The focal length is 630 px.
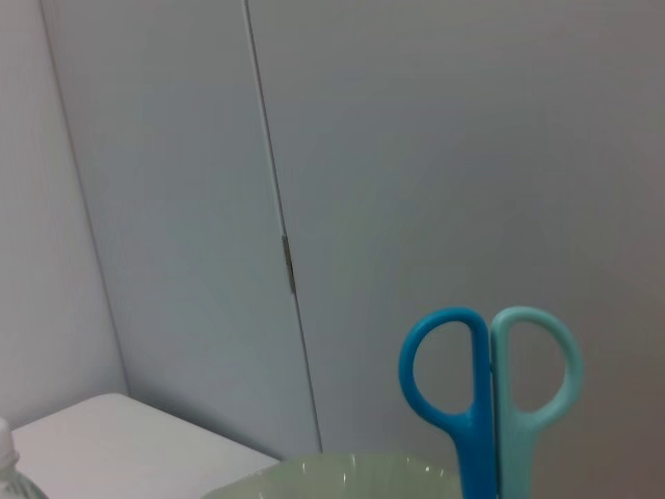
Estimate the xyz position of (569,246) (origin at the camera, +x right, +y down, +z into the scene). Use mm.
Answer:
(117, -2, 321)

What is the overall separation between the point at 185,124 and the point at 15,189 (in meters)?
0.298

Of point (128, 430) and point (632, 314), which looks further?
point (128, 430)

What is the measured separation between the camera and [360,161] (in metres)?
0.411

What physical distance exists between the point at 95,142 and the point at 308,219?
1.209ft

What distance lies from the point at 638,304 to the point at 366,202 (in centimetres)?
17.8

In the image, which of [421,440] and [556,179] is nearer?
[556,179]

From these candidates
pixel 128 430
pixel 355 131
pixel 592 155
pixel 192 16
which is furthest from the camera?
pixel 128 430

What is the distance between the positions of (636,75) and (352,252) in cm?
21.6

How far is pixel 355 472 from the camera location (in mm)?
442

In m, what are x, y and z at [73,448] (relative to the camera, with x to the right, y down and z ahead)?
(-0.275, 0.204, 0.656)

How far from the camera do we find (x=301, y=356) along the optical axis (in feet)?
1.704

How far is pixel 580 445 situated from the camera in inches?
13.72

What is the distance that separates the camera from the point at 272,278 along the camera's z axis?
1.707 feet

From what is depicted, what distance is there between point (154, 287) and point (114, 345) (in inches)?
7.28

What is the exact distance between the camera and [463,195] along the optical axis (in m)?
0.359

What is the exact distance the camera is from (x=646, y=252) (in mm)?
294

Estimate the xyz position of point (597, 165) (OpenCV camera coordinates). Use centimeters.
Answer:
(12.2, -4.0, 29.9)

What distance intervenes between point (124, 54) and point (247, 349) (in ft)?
1.005

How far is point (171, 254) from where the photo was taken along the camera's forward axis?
2.117 ft

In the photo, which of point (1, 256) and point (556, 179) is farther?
point (1, 256)

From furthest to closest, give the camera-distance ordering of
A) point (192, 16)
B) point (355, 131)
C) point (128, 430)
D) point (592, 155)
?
point (128, 430), point (192, 16), point (355, 131), point (592, 155)

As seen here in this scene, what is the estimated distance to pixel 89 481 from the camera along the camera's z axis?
58.5 centimetres
